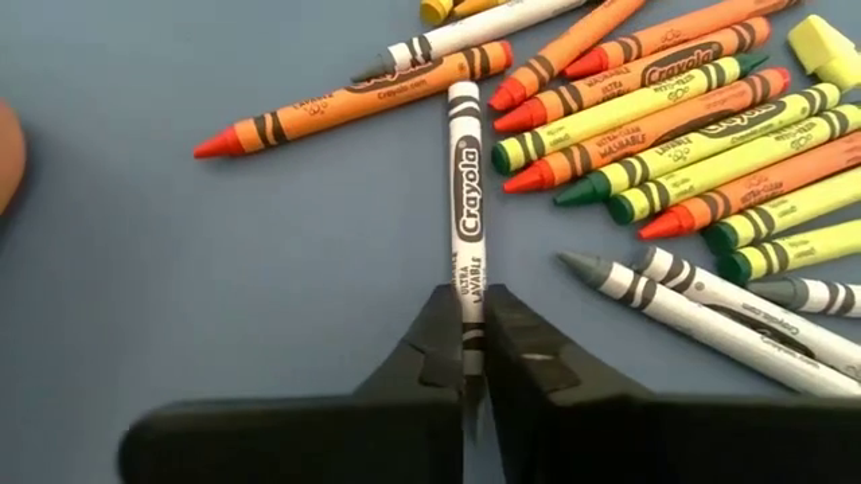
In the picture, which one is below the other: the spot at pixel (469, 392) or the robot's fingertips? the spot at pixel (469, 392)
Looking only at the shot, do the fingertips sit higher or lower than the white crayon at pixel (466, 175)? lower
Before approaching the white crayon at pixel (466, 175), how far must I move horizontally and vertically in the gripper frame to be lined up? 0.1 inches left, then 1.2 inches up
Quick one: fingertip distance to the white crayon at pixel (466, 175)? 1.4 inches
